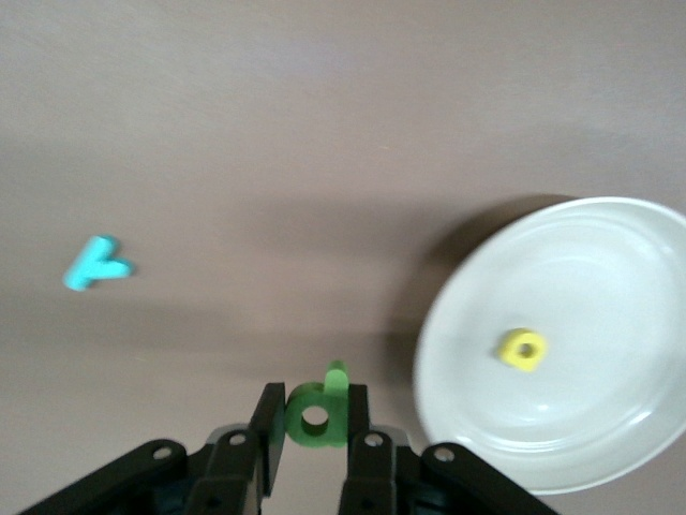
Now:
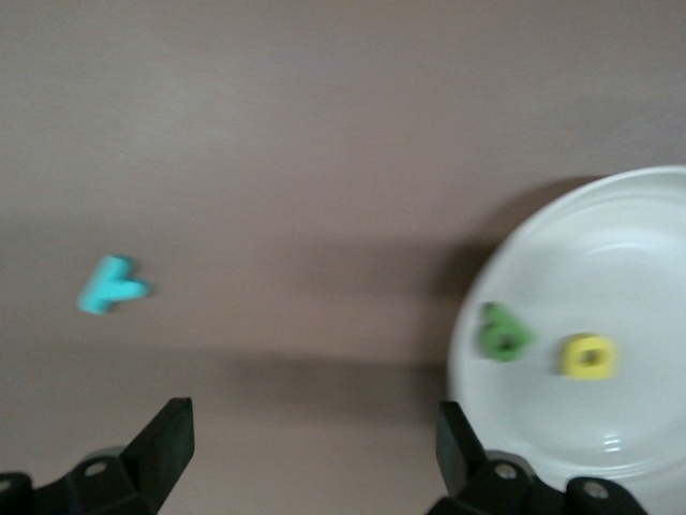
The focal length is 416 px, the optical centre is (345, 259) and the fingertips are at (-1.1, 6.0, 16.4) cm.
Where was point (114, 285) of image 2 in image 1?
[100, 264]
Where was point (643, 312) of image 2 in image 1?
[575, 315]
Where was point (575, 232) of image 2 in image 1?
[535, 243]
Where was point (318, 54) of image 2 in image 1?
[316, 55]
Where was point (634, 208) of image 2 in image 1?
[589, 228]
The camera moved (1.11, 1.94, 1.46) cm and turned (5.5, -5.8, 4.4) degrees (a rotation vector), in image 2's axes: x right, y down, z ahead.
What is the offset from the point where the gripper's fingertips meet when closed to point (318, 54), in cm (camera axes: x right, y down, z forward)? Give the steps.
Same point in image 1: (316, 55)
Lens distortion: small
Corrected for the turn = (316, 55) rotated by (-5.5, 5.8, -4.4) degrees = (345, 104)
Shift in y = 104 - 54 = 50 px
Pixels from centre = 104 - 259 = -155 px
Depth = (focal length * move down - pixels from centre * move ahead) / shift = (416 * 1.94 - (-155) * 1.46) / 50 = (807.04 - (-226.3)) / 50 = 1033.34 / 50 = 20.7 cm
Right of the camera = (x - centre x) * depth / focal length = (318 - 345) * 20.7 / 416 = -1.3 cm
Down from the camera = (y - centre y) * depth / focal length = (54 - 259) * 20.7 / 416 = -10.2 cm
From the fingertips = (right, down, depth) - fingertips = (-1.3, -10.2, 20.7) - (-1.1, 6.0, 16.4) = (-0.2, -16.2, 4.3) cm
Would the fingertips close on that exact spot? no
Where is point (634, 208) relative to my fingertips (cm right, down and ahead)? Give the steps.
Same point in image 1: (589, 228)
Lens distortion: small
Corrected for the turn = (589, 228) rotated by (-5.5, 5.8, -4.4) degrees = (646, 246)
Shift in y = 246 - 208 = 38 px
Pixels from centre = 246 - 259 = -13 px
Depth = (focal length * move down - pixels from centre * move ahead) / shift = (416 * 1.94 - (-13) * 1.46) / 38 = (807.04 - (-18.98)) / 38 = 826.02 / 38 = 21.7 cm
Right of the camera = (x - centre x) * depth / focal length = (634 - 345) * 21.7 / 416 = 15.1 cm
Down from the camera = (y - centre y) * depth / focal length = (208 - 259) * 21.7 / 416 = -2.7 cm
From the fingertips = (right, down, depth) - fingertips = (15.1, -2.7, 21.7) - (-1.1, 6.0, 16.4) = (16.2, -8.7, 5.3) cm
Would the fingertips close on that exact spot? no
